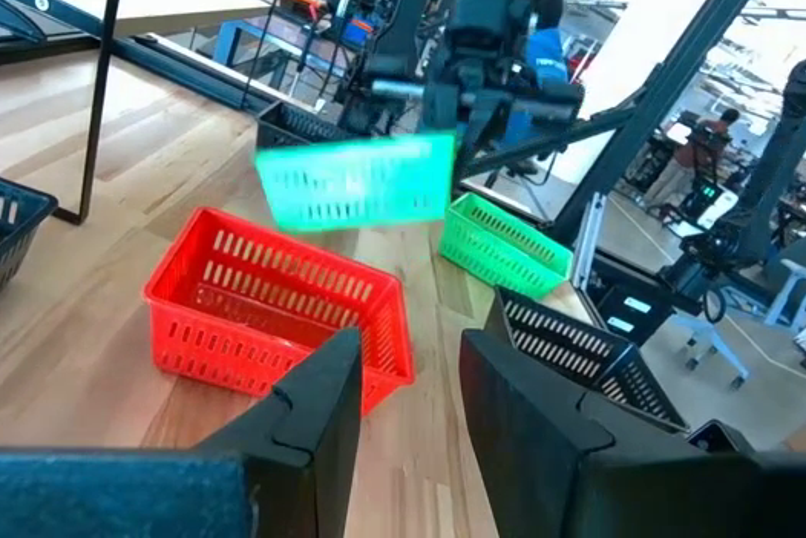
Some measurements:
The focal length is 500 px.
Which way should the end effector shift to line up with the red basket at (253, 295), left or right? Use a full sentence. To bring the tool in line with the red basket at (253, 295), nudge it left.
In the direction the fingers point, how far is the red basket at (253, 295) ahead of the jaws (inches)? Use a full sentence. The axial distance from the jaws to the red basket at (253, 295) is 9.7 inches.
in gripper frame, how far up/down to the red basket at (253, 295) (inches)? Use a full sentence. In the gripper's frame, the vertical correction needed to align with the red basket at (253, 295) is 3.6 inches down.
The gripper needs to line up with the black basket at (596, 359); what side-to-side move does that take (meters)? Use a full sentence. The lateral offset of the black basket at (596, 359) from the gripper fingertips is 0.205 meters right.
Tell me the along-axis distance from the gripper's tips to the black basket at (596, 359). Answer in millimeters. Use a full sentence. Ignoring sideways offset, the black basket at (596, 359) is ahead of the fingertips along the tool axis by 325 millimeters.
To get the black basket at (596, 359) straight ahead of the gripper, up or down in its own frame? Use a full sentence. For pointing at the black basket at (596, 359), the required vertical shift in the gripper's frame is down.
